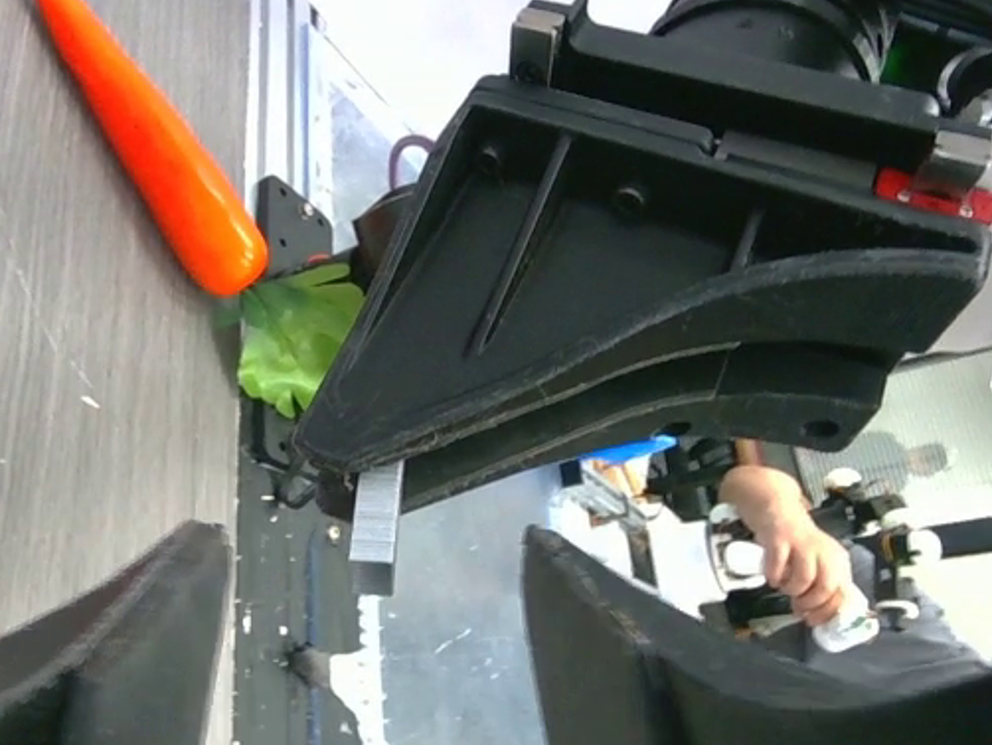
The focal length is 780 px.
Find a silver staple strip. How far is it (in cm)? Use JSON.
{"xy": [376, 514], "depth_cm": 14.0}
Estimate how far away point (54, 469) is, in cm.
32.7
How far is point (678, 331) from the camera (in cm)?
14.2
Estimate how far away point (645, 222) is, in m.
0.156
